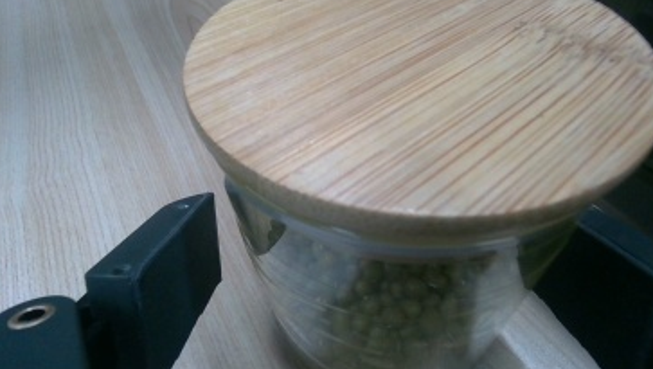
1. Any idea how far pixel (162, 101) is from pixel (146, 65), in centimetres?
roughly 4.5 centimetres
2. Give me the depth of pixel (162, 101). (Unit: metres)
It's about 0.226 metres away.
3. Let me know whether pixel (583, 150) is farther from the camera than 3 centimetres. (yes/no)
Yes.
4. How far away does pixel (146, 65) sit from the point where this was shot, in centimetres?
Maybe 25.3 centimetres.
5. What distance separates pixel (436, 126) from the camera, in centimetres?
Around 6.1 centimetres.
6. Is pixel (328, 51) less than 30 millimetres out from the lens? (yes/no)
No.
